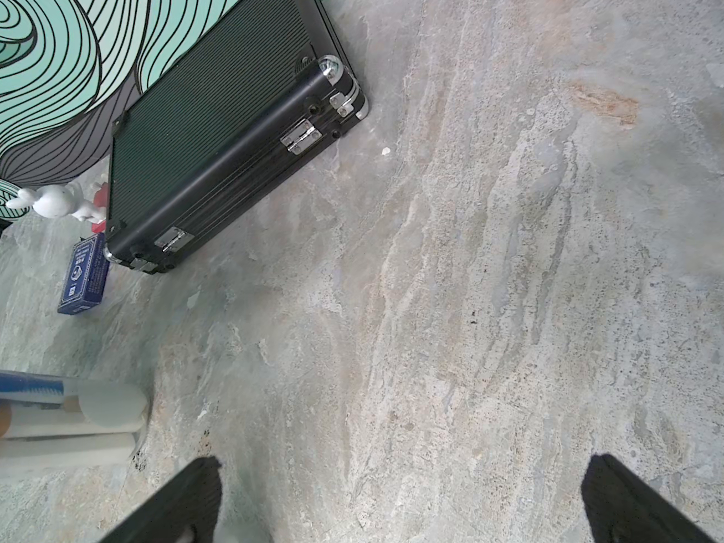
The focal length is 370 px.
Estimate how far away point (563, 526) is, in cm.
20.0
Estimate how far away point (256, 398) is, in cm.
31.1
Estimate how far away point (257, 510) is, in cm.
27.8
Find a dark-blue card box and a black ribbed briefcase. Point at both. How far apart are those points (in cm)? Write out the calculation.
Dark-blue card box: at (83, 275), depth ≈ 47.3 cm
Black ribbed briefcase: at (221, 112), depth ≈ 35.9 cm
Gap in the image plane ≈ 27.3 cm
Depth gap = 47.3 − 35.9 = 11.4 cm
Total distance = √(gap in the image plane² + depth gap²) = √(27.3² + 11.4²) = 29.6 cm
